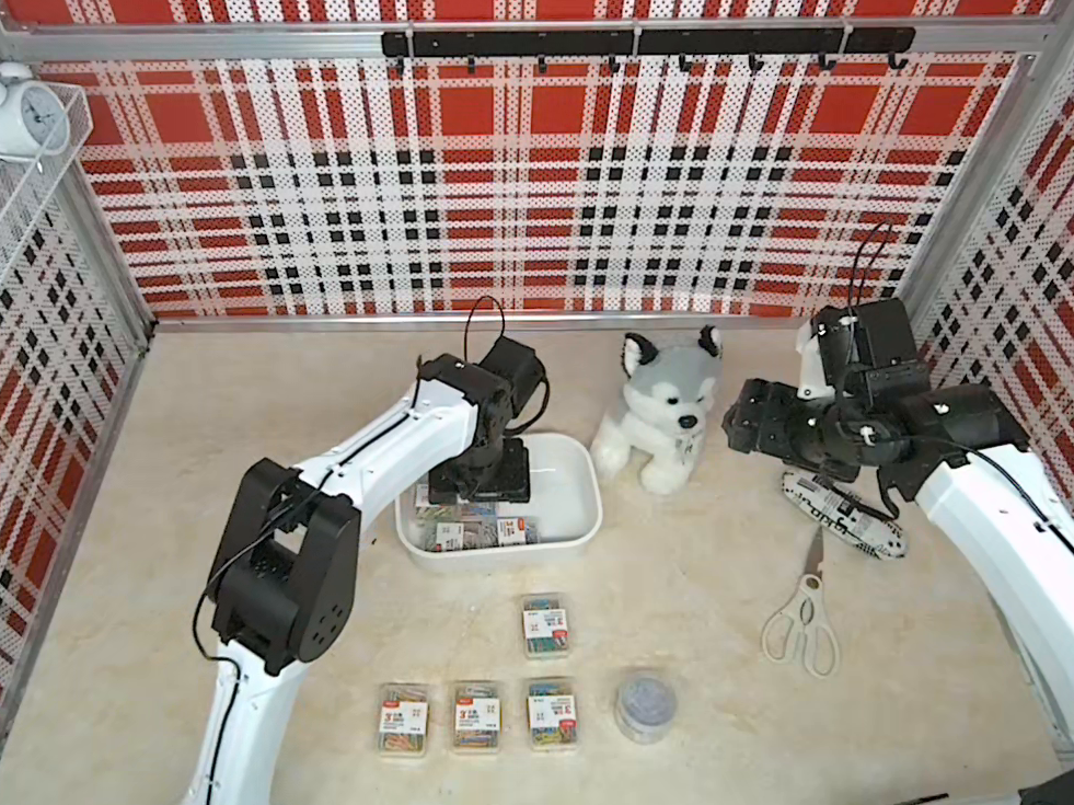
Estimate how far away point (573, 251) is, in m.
1.213
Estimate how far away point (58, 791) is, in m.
0.822
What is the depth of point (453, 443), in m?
0.689
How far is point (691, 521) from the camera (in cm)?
102.9
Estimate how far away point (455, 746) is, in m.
0.833
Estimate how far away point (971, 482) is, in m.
0.501
